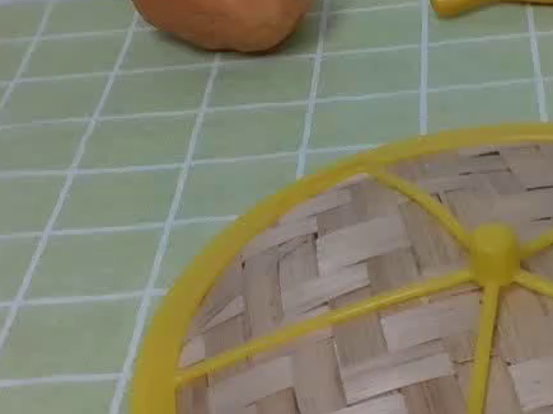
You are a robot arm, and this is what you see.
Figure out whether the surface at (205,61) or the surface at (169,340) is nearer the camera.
The surface at (169,340).
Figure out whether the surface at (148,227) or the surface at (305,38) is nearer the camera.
The surface at (148,227).
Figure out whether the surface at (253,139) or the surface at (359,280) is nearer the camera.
The surface at (359,280).
